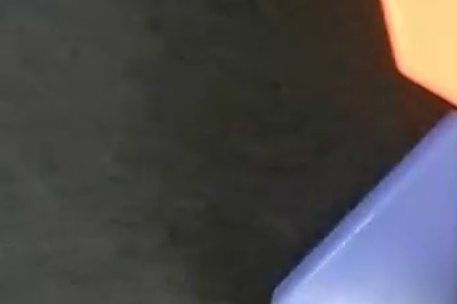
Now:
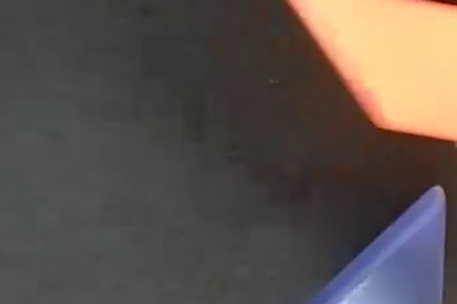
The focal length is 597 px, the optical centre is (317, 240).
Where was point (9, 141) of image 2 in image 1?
out of view
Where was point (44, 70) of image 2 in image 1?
out of view
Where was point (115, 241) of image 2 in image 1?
out of view
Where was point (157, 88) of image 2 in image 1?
out of view
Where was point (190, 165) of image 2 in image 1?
[47, 16]
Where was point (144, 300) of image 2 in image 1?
out of view
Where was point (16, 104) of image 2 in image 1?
out of view
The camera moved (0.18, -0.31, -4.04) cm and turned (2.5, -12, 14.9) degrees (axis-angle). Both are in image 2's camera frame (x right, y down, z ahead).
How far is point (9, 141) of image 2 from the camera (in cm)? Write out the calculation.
Same point in image 1: out of view, so can't triangulate
Depth ~ 14.3 cm
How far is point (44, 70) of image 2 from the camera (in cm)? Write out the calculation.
Same point in image 1: out of view, so can't triangulate
Depth ~ 13.5 cm
